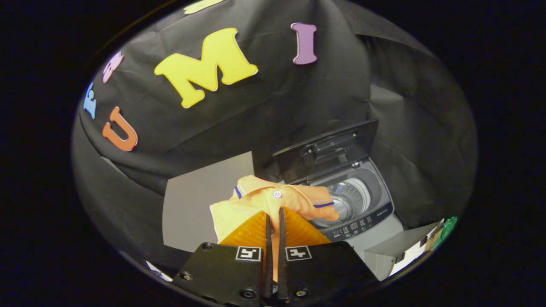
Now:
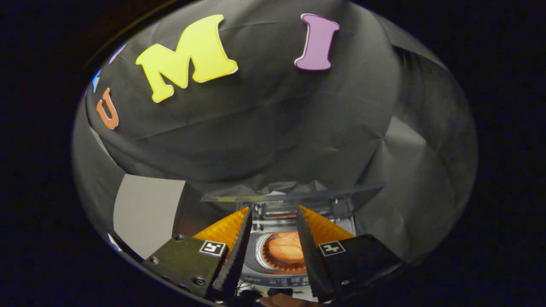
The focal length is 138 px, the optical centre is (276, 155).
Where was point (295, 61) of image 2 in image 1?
[293, 60]
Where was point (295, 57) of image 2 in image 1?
[293, 57]
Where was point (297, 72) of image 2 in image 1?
[296, 67]
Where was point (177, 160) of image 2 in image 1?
[207, 160]
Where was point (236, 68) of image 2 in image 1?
[257, 70]
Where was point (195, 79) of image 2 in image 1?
[224, 82]
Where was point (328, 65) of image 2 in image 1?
[315, 58]
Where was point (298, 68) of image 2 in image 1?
[296, 64]
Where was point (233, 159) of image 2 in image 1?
[260, 146]
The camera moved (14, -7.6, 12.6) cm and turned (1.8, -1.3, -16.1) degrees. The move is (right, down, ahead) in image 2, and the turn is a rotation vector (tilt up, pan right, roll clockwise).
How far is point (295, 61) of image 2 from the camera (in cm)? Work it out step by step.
Same point in image 1: (293, 60)
Lens distortion: too large to triangulate
Depth: about 32.6 cm
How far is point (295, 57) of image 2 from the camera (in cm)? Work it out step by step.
Same point in image 1: (293, 57)
Lens distortion: too large to triangulate
Depth: about 31.4 cm
